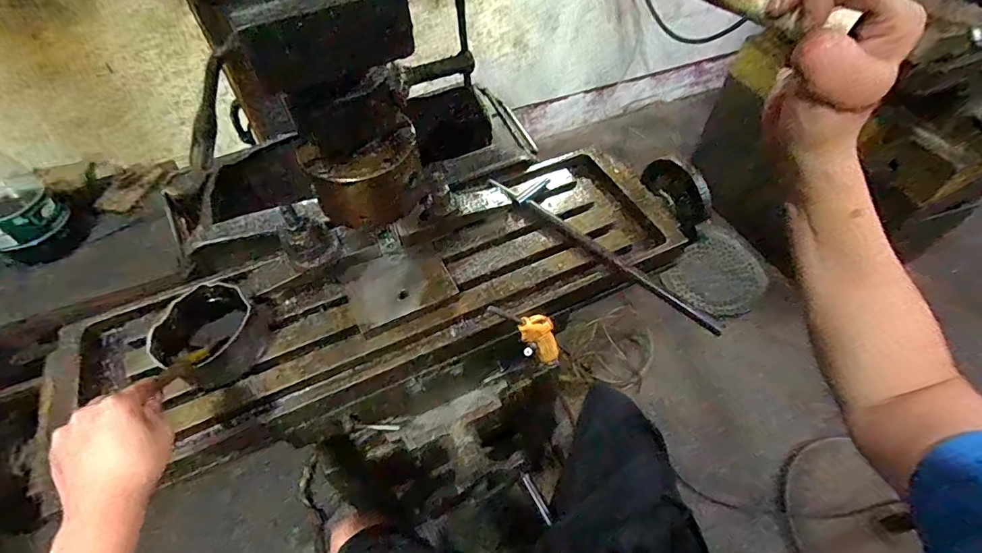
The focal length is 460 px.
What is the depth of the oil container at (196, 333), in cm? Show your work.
Edge pixels: (148, 355), (260, 355)
True size ≈ 13.1 cm
Size in pixels = 260 - 148 = 112 px
Distance = focal length · true size / size in pixels = 460 · 13.1 / 112 = 53.8 cm
